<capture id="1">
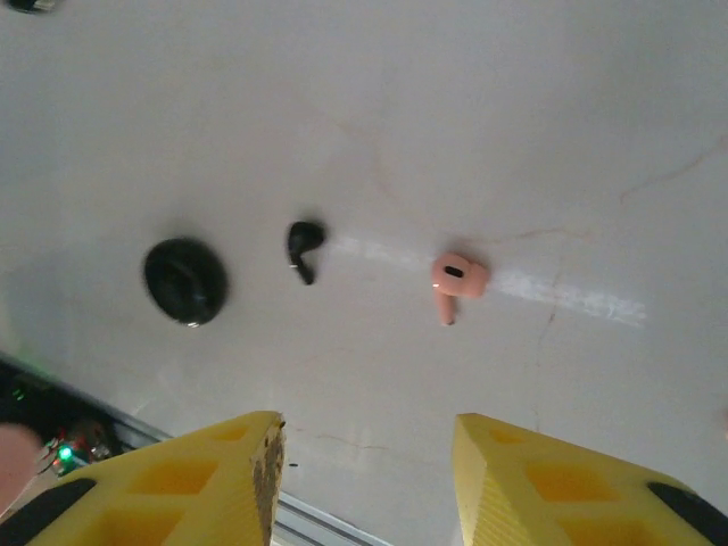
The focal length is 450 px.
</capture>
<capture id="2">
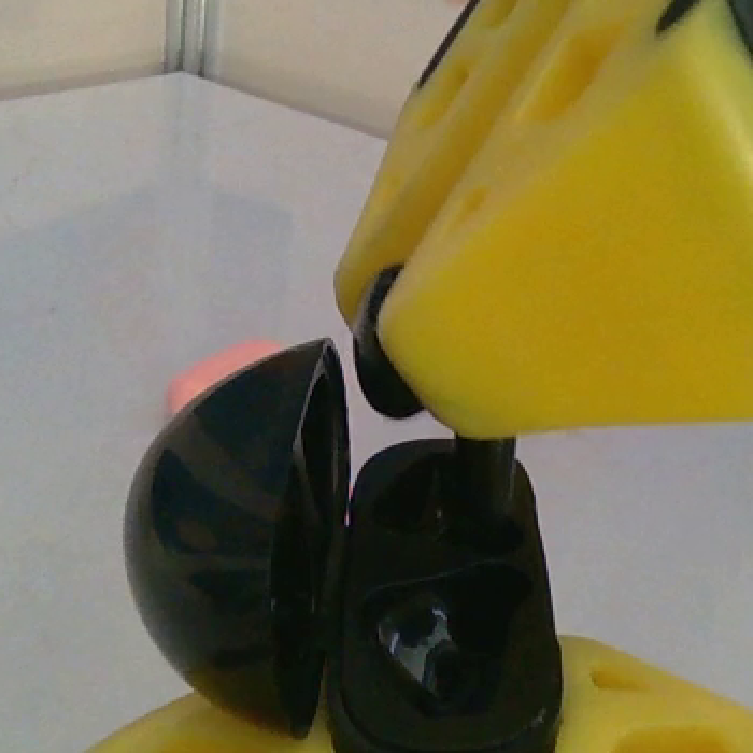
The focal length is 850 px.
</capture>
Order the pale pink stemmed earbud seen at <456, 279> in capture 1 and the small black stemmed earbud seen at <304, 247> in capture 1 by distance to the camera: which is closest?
The pale pink stemmed earbud, I think.
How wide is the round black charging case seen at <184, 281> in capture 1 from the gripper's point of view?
Around 4.8 cm across.
